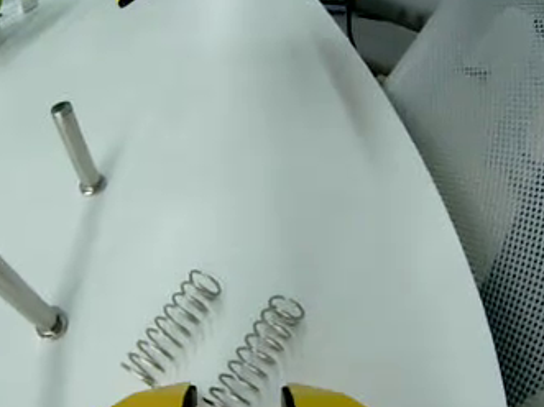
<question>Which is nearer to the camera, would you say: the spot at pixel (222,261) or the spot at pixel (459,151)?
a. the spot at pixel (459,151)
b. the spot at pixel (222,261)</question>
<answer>b.</answer>
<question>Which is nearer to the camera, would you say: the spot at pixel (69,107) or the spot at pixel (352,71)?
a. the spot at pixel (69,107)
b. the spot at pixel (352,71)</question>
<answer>a.</answer>
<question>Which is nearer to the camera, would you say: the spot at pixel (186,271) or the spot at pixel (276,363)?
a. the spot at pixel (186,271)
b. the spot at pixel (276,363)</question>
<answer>b.</answer>
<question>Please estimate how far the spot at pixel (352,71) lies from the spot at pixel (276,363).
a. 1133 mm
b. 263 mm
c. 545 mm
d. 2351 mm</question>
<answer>b.</answer>
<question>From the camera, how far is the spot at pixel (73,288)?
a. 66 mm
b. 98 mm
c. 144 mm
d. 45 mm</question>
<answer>c.</answer>
